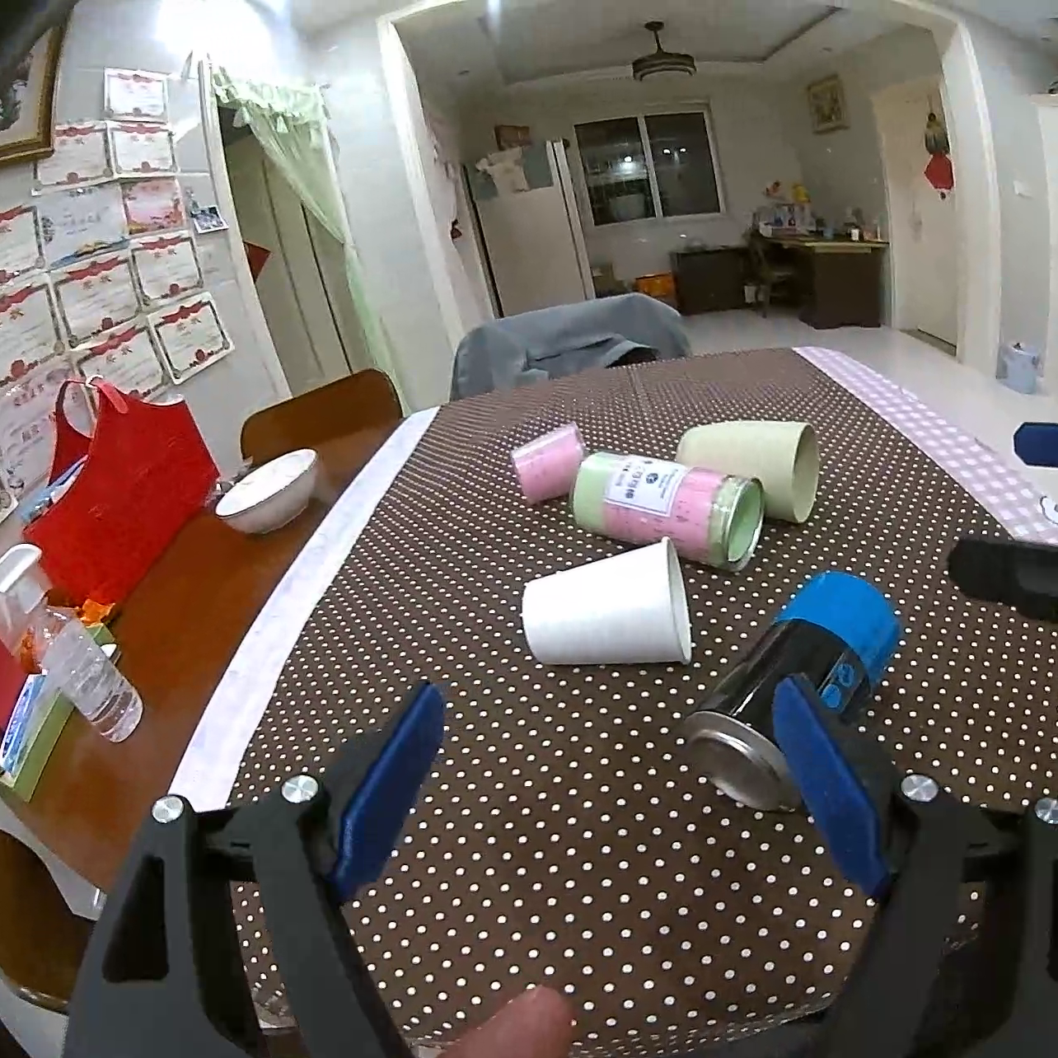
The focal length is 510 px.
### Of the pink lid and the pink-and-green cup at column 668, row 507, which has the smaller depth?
The pink-and-green cup

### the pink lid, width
About 0.062 m

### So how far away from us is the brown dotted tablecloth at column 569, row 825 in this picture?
About 0.218 m

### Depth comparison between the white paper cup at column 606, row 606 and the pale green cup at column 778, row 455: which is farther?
The pale green cup

